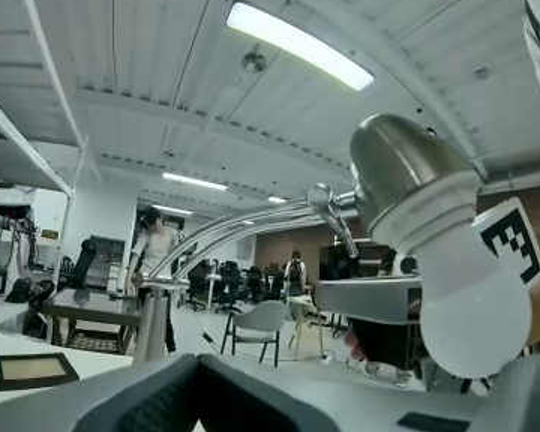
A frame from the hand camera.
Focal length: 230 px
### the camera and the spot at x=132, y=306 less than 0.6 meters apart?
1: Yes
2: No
2: No

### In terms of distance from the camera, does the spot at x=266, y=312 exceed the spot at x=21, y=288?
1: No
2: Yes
2: Yes

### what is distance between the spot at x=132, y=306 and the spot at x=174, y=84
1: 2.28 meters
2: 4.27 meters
1: 2.28 meters

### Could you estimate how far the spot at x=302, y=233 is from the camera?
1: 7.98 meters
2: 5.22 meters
2: 5.22 meters

